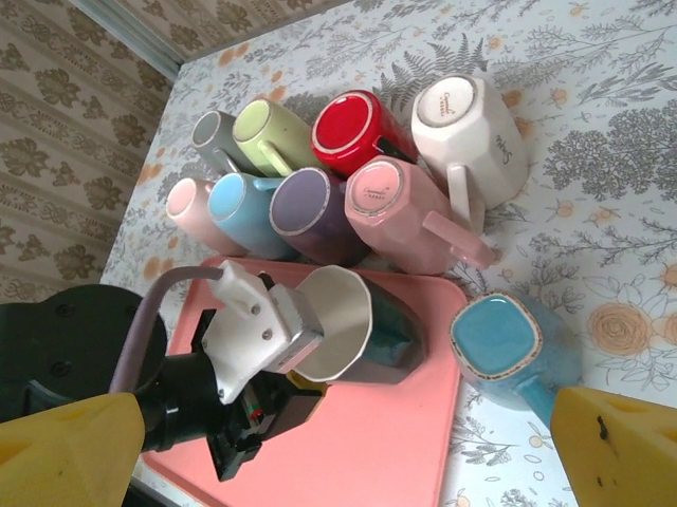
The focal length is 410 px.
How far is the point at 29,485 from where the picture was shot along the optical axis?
0.201 ft

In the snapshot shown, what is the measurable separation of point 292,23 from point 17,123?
486mm

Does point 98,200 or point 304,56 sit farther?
point 98,200

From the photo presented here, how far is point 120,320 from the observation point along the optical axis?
18.9 cm

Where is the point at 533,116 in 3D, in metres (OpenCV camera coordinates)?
(0.184, -0.131, 0.392)

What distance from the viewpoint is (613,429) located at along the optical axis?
0.075 meters

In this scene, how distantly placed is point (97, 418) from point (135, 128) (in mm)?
900

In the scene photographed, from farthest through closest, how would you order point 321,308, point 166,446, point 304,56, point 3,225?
1. point 3,225
2. point 304,56
3. point 321,308
4. point 166,446

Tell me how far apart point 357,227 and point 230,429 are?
0.172 metres

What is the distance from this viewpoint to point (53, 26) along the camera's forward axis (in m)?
0.716

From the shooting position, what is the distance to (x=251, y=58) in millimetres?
702

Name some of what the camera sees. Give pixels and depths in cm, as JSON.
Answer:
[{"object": "pink tray", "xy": [401, 454], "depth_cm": 34.8}, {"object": "blue mug", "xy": [497, 343], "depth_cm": 24.3}, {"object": "dark teal mug", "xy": [410, 329], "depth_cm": 32.9}]

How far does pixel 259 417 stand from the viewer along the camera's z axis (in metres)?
0.257

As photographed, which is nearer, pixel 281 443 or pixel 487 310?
pixel 487 310

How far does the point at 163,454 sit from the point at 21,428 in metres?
0.493

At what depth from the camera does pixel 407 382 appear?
1.200ft

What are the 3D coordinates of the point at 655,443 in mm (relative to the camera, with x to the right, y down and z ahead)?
(51, 31, 67)

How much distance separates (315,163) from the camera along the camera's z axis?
0.480 metres
